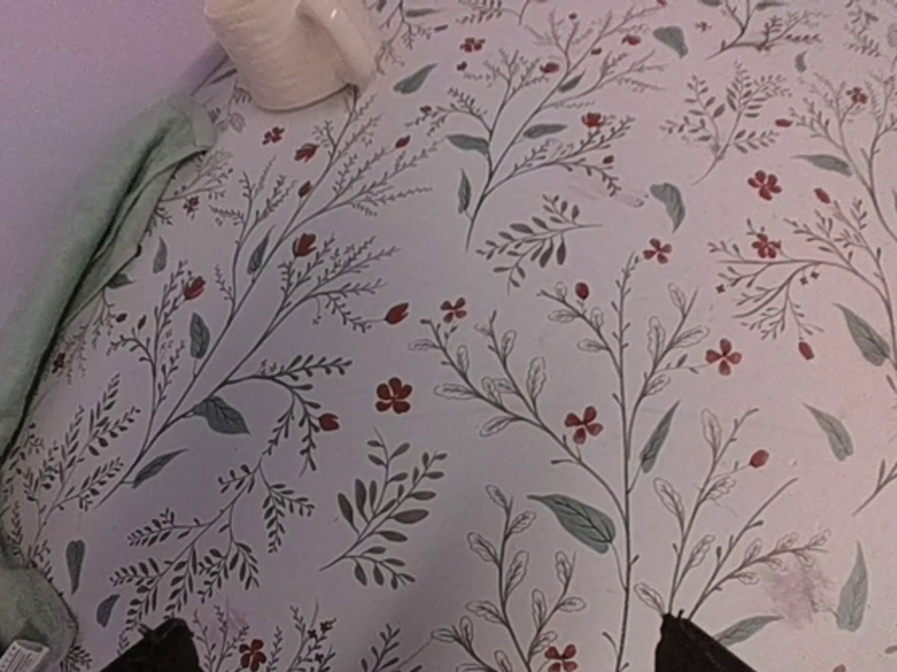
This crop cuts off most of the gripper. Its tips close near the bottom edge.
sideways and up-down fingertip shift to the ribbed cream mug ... Left: 3.3 inches, then up: 5.9 inches.
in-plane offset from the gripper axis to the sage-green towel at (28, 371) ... Left: 10.3 inches, then down: 1.4 inches.
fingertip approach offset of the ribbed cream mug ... 10.8 inches.
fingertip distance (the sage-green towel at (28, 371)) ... 13.2 inches.
